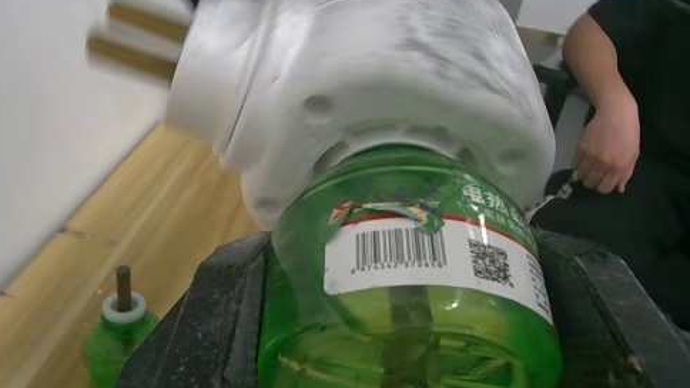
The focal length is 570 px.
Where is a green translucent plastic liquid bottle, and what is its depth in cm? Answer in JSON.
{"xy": [408, 330], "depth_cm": 6.1}
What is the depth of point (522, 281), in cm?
6.7
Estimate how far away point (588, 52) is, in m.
0.938
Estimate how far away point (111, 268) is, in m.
0.388
